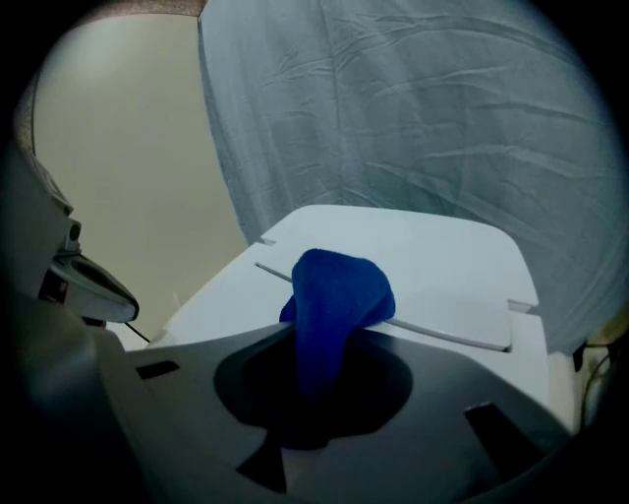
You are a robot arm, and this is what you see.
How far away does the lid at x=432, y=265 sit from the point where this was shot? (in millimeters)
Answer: 134 mm.
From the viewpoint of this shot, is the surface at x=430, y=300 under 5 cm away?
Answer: No
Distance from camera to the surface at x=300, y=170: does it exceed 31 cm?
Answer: Yes
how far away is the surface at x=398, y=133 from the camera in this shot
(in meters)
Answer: I'd estimate 0.220 m.
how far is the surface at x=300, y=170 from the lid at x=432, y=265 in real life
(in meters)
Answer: Roughly 0.409 m.
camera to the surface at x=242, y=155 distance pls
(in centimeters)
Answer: It's about 53.2 cm away.
